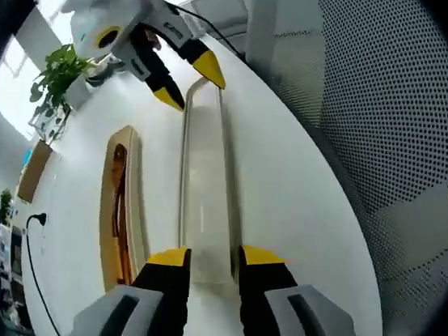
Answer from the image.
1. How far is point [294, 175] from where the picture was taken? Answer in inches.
5.4
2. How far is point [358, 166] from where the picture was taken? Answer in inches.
4.9
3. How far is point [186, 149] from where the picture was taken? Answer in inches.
7.3
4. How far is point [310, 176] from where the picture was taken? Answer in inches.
5.2
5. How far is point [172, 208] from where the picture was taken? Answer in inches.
6.2
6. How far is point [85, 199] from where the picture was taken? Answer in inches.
8.6
